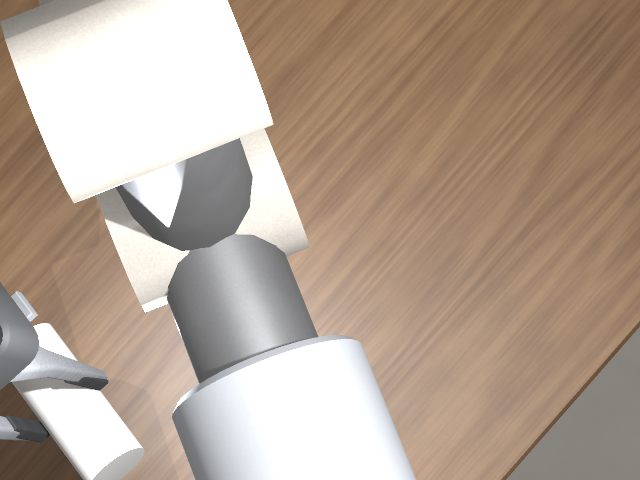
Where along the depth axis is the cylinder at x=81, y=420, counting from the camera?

1.069 metres

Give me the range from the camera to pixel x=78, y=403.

1.072 metres

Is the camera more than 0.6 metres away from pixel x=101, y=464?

yep

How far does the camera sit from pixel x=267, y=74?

1.216 metres

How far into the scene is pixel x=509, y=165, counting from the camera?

1.210 metres

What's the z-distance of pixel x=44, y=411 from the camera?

1.077 metres

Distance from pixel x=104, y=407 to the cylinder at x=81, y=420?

0.013 metres

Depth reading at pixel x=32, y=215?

1.209 metres

